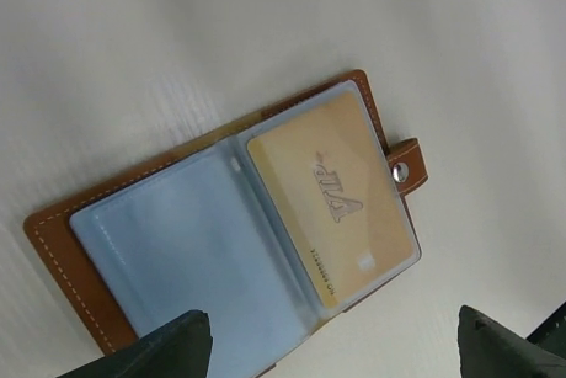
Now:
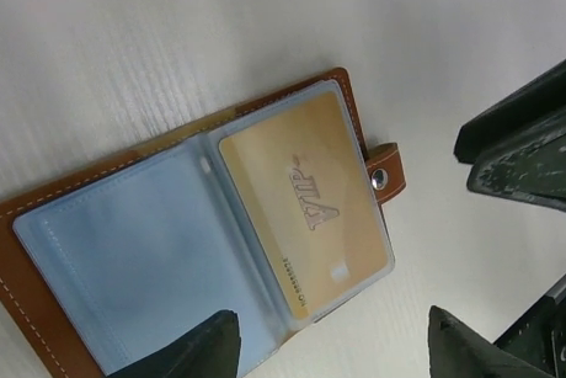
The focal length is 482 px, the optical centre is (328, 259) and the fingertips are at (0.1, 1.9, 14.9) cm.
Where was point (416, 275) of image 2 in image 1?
[445, 266]
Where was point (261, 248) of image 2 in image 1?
[290, 240]
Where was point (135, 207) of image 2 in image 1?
[174, 203]
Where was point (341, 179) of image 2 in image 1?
[363, 173]
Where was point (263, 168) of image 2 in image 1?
[289, 165]
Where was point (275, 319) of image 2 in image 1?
[305, 308]
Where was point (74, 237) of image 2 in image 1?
[121, 230]
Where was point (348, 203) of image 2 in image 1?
[371, 196]
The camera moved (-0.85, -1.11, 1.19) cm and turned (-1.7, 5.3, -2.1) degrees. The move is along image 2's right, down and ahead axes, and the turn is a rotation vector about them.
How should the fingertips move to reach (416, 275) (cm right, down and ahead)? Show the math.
In image 1: (445, 266)
Lens distortion: small
Corrected for the turn = (445, 266) rotated by (1.7, -5.3, 2.1) degrees = (399, 255)
Shift in y = 255 - 275 = -20 px
Pixels from centre = 255 - 259 = -4 px
Depth = (focal length × move down - pixels from centre × move ahead) / shift = (482 × (-1.11) - (-4) × 1.19) / (-20) = (-535.02 - (-4.76)) / (-20) = -530.26 / (-20) = 26.5 cm
Right of the camera = (x - centre x) × depth / focal length = (416 - 328) × 26.5 / 482 = 4.8 cm
Down from the camera = (y - centre y) × depth / focal length = (275 - 259) × 26.5 / 482 = 0.9 cm
Offset = (right, down, depth) - fingertips = (4.8, 0.9, 26.5) - (0.1, 1.9, 14.9) = (4.7, -1.0, 11.6) cm
Between the fingers? no
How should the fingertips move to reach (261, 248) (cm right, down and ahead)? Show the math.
In image 1: (290, 240)
Lens distortion: small
Corrected for the turn = (290, 240) rotated by (1.7, -5.3, 2.1) degrees = (246, 223)
Shift in y = 223 - 248 = -25 px
Pixels from centre = 223 - 259 = -36 px
Depth = (focal length × move down - pixels from centre × move ahead) / shift = (482 × (-1.11) - (-36) × 1.19) / (-25) = (-535.02 - (-42.84)) / (-25) = -492.18 / (-25) = 19.7 cm
Right of the camera = (x - centre x) × depth / focal length = (261 - 328) × 19.7 / 482 = -2.7 cm
Down from the camera = (y - centre y) × depth / focal length = (248 - 259) × 19.7 / 482 = -0.4 cm
Offset = (right, down, depth) - fingertips = (-2.7, -0.4, 19.7) - (0.1, 1.9, 14.9) = (-2.8, -2.3, 4.8) cm
Between the fingers? no
